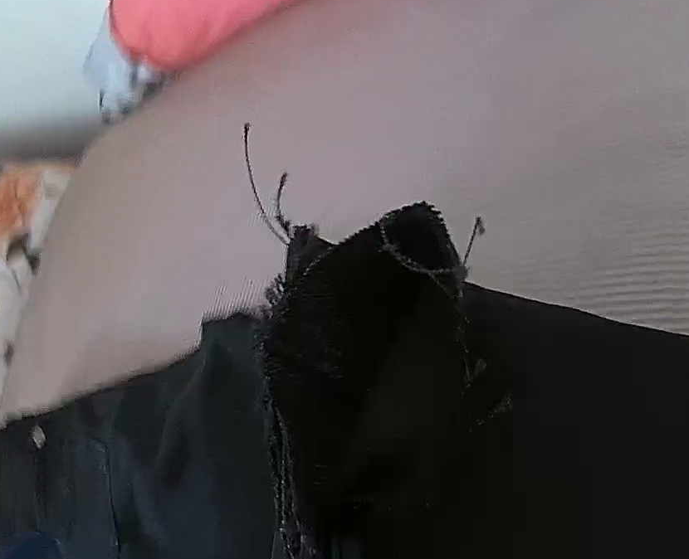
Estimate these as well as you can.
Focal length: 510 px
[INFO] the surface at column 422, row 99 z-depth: 262 mm
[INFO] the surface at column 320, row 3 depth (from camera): 397 mm
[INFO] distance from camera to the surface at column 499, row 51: 245 mm
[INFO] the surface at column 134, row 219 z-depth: 430 mm
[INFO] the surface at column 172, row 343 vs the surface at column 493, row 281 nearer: The surface at column 493, row 281
